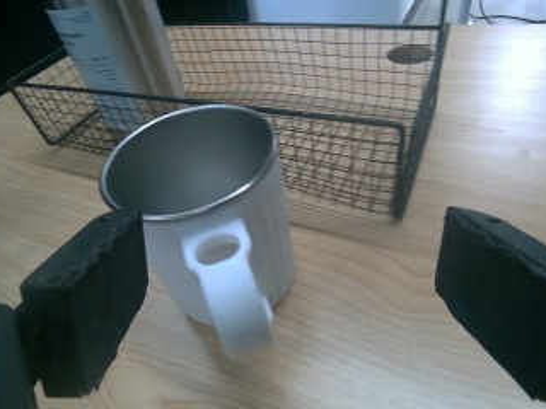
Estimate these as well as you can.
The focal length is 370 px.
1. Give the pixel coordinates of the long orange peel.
long orange peel not visible
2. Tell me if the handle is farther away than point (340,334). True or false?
false
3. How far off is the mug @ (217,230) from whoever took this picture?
0.151 metres
